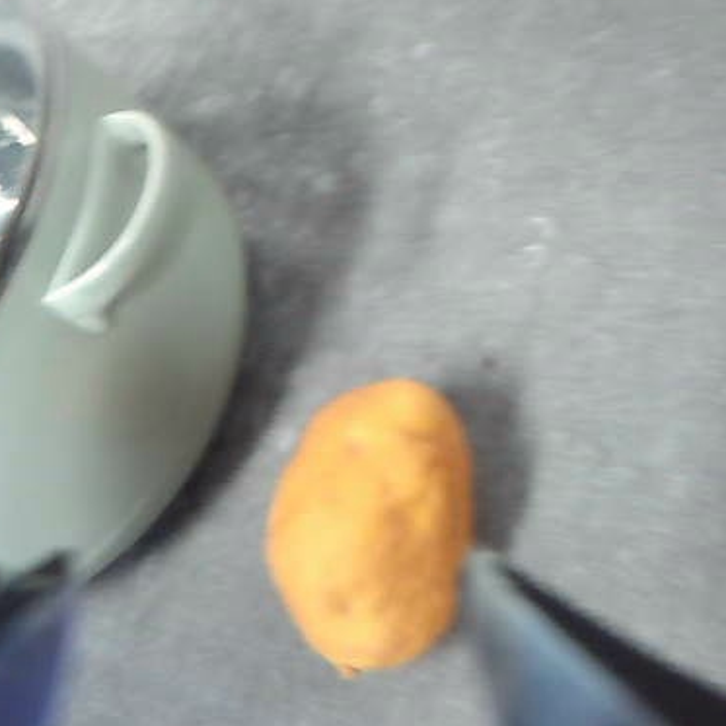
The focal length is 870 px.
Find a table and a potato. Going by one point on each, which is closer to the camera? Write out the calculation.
Table: at (649, 230), depth ≈ 31.3 cm
Potato: at (376, 518), depth ≈ 26.5 cm
Compare the depths: 26.5 < 31.3
Closer to the camera: potato
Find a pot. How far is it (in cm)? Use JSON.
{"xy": [28, 386], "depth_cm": 28.3}
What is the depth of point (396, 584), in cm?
26.3
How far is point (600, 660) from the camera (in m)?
0.096
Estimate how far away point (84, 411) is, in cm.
30.1
